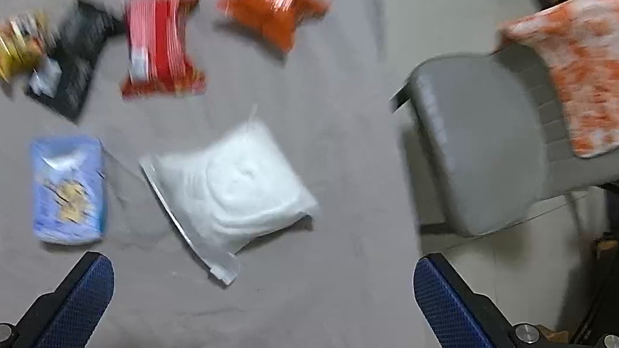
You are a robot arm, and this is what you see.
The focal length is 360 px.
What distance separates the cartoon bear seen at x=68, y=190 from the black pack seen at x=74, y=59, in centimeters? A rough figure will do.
14 centimeters

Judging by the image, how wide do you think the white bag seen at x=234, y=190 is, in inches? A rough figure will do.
5 inches

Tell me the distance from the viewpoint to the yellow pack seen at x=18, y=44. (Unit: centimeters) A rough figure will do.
32 centimeters

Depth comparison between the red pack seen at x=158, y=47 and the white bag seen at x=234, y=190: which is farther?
The red pack

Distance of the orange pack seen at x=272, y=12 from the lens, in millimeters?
347 millimeters

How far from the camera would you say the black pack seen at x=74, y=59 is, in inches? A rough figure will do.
14 inches

